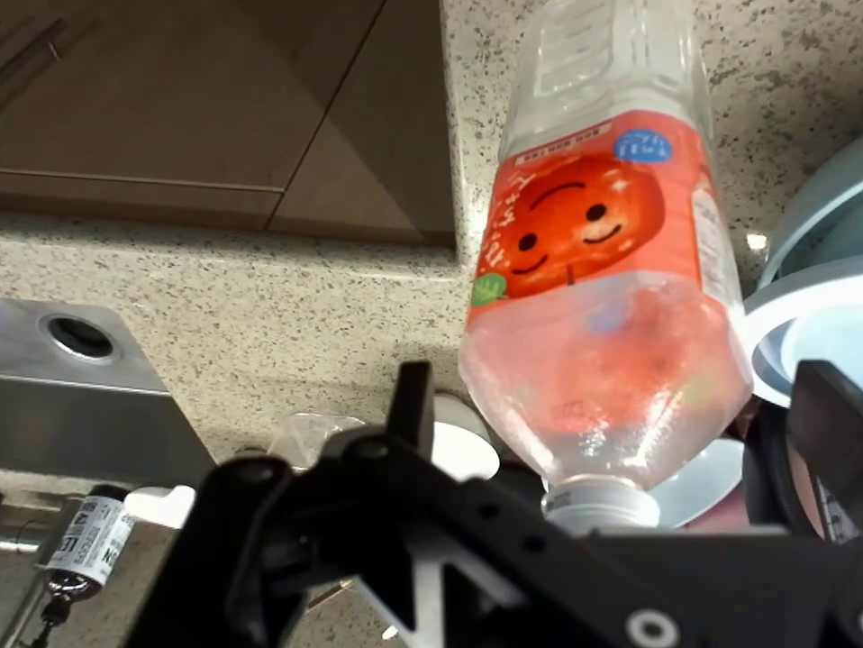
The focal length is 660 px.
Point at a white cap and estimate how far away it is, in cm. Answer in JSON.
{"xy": [586, 505], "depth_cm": 17.6}
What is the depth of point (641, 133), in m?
0.23
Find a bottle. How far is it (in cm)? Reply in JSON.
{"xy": [603, 360], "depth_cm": 18.6}
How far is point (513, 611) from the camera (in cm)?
8.0
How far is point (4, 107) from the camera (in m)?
0.72
